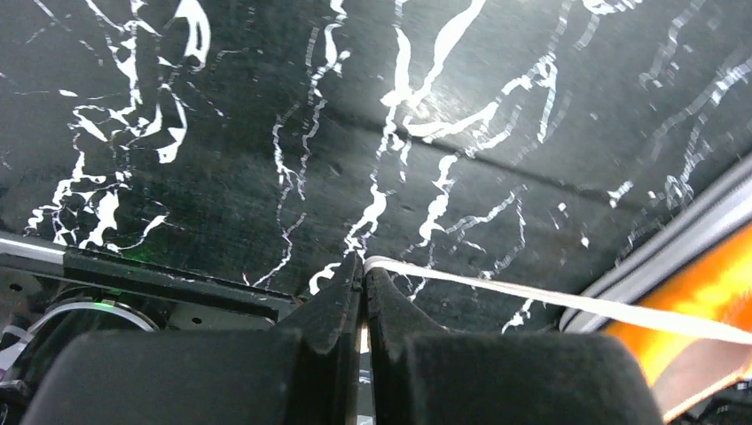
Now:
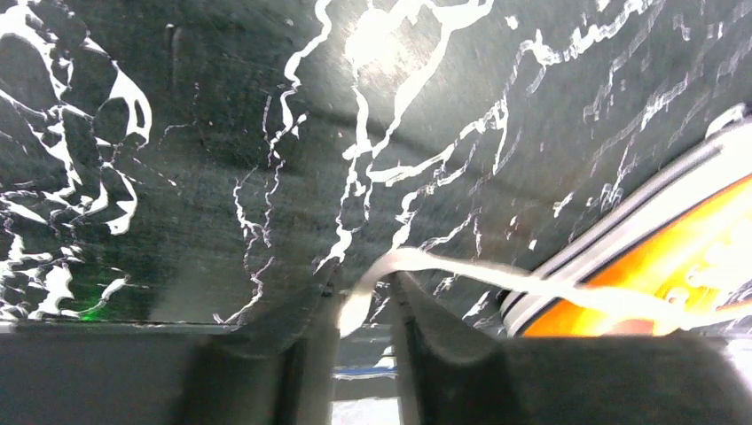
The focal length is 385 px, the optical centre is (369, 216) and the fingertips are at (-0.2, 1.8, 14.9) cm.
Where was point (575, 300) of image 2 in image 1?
[633, 321]
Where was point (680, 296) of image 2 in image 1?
out of view
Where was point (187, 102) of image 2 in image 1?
[241, 27]
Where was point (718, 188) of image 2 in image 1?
out of view
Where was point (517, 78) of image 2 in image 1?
[567, 28]
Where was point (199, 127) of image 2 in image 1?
[250, 54]
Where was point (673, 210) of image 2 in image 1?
out of view
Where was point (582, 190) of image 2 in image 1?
[644, 176]
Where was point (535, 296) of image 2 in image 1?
[591, 313]
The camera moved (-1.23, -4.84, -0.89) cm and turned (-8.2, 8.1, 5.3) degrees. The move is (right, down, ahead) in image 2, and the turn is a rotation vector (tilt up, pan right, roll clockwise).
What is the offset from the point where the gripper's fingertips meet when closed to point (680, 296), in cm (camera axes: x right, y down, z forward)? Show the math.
Match in image 1: out of view, so can't triangulate
Estimated depth ≈ 22.8 cm
Right of the camera ≈ 18.8 cm
Down from the camera ≈ 4.8 cm
From the fingertips = (right, down, depth) − fingertips = (18.8, 4.8, 22.8) − (-0.2, 1.8, 14.9) = (19.0, 3.0, 7.9) cm
Between the fingers? no
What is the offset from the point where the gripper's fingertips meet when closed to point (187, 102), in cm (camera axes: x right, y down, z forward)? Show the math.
Match in image 1: (241, 27)
Lens distortion: small
With the camera's turn undone = (241, 27) rotated by (8.2, -8.1, -5.3) degrees = (139, -45)
Parallax in y = -45 − 102 = -147 px
Pixels from centre = -45 − 216 = -261 px
Depth = (focal length × move down − pixels from centre × move ahead) ÷ parallax = (385 × (-4.84) − (-261) × (-0.89)) ÷ (-147) = (-1863.4 − 232.29) ÷ (-147) = -2095.69 ÷ (-147) = 14.3 cm
Right of the camera = (x − centre x) × depth ÷ focal length = (187 − 369) × 14.3 ÷ 385 = -6.8 cm
Down from the camera = (y − centre y) × depth ÷ focal length = (102 − 216) × 14.3 ÷ 385 = -4.2 cm
From the fingertips = (right, down, depth) − fingertips = (-6.8, -4.2, 14.3) − (-0.2, 1.8, 14.9) = (-6.6, -6.0, -0.6) cm
Between the fingers? no
